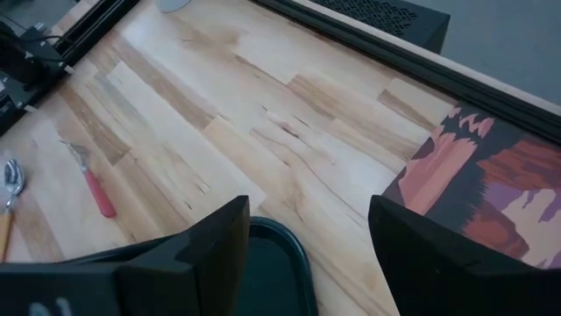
**Question:** Suppose the lens is sharp at the distance of the pink-handled fork near x=92, y=186. Is the reddish-brown picture card near x=491, y=183 blurry from being in front of the focus or behind the focus?
**Answer:** In front of the focus

**Question:** If the camera image is displayed rotated a half-turn, which side, left or right, would the pink-handled fork near x=92, y=186 be on relative to the reddish-brown picture card near x=491, y=183?
**Answer:** Right

**Question:** Leave the leftmost of the two items and take the other. Which one gets taken, the reddish-brown picture card near x=491, y=183 or the pink-handled fork near x=92, y=186?
**Answer:** The reddish-brown picture card

